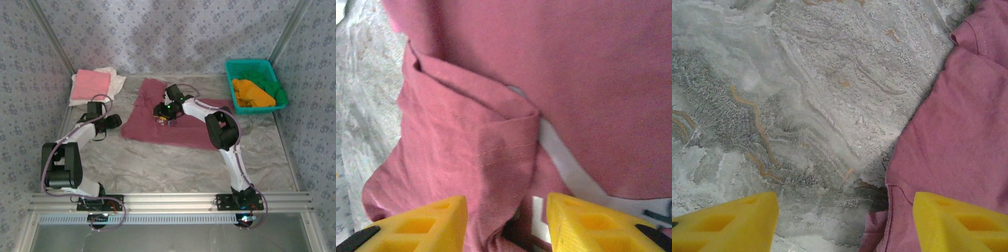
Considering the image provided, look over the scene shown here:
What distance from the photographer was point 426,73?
0.13 meters

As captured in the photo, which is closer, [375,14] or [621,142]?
[621,142]

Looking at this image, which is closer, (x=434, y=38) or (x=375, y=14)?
(x=434, y=38)

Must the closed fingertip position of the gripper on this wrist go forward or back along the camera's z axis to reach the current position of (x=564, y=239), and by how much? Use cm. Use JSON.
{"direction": "back", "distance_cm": 2.4}

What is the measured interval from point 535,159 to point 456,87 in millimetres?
62

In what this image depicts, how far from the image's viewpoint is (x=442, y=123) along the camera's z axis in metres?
0.13

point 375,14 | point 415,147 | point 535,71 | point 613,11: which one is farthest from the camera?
point 375,14

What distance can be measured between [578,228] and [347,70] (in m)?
0.37

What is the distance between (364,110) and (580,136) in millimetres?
298

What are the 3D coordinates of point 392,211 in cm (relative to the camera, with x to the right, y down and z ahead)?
(-11.2, 8.5, 20.2)

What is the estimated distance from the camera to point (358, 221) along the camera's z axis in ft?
1.43

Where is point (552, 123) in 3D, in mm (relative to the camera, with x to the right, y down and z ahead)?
(23, -1, 98)

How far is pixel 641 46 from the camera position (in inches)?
2.79

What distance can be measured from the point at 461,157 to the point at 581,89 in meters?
0.09

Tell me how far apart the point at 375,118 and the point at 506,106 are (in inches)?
8.62

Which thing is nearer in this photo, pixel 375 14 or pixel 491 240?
pixel 491 240

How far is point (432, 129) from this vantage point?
14.2 centimetres

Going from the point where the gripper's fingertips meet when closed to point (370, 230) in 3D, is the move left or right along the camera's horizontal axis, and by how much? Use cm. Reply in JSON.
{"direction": "left", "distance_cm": 4.3}

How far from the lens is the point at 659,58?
2.68 inches

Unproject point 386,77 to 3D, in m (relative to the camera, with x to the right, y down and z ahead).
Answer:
(-0.124, -0.052, 0.213)

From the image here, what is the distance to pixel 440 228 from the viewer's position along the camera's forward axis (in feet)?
0.21

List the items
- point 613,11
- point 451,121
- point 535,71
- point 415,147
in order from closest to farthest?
point 613,11
point 535,71
point 451,121
point 415,147

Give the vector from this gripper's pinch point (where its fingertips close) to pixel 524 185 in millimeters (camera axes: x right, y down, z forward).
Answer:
(9, -5, 14)

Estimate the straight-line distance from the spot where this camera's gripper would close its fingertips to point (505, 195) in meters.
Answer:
0.01

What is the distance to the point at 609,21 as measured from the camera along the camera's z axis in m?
0.08

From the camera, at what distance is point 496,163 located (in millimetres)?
105
